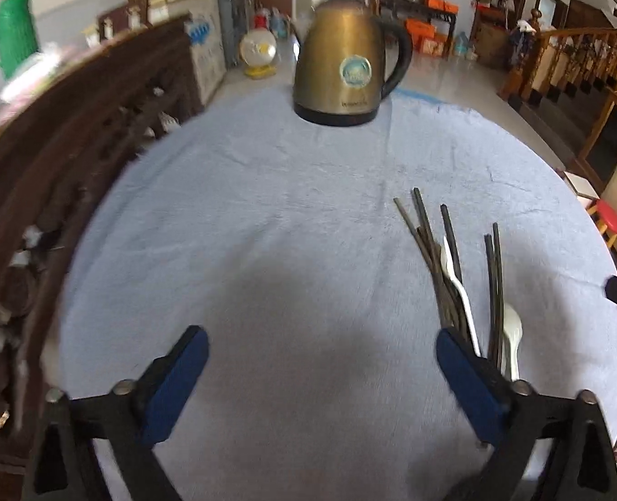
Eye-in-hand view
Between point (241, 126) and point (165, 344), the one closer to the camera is point (165, 344).
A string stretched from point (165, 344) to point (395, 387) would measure 0.210 m.
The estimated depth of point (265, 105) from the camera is 0.478 m.
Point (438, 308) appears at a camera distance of 0.247 m.
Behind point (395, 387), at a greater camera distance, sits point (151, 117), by 0.269 m.
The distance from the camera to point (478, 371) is 0.071 m.
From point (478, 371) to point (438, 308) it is 0.192 m.
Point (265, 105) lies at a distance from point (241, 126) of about 0.084 m.
